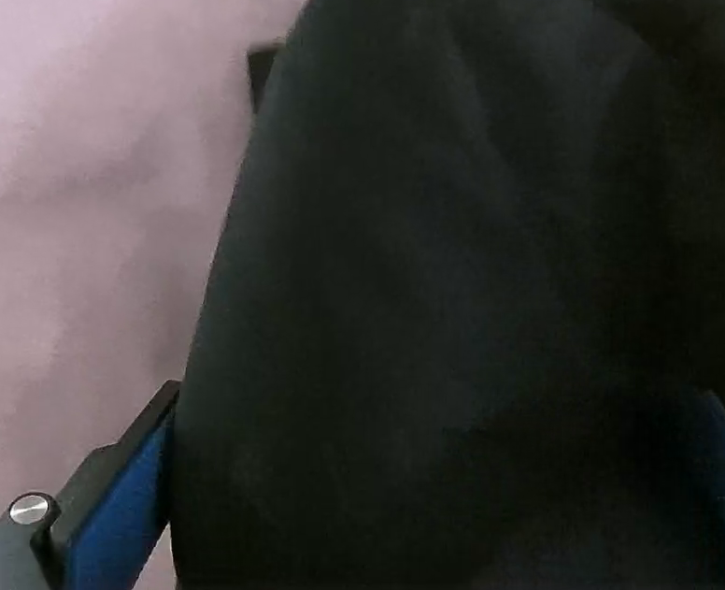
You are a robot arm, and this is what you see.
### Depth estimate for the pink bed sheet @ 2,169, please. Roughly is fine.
~176 mm.

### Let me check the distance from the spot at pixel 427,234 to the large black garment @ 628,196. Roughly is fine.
~49 mm.

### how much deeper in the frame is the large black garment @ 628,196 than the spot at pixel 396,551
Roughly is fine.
~30 mm.

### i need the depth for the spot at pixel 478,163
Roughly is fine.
~118 mm.

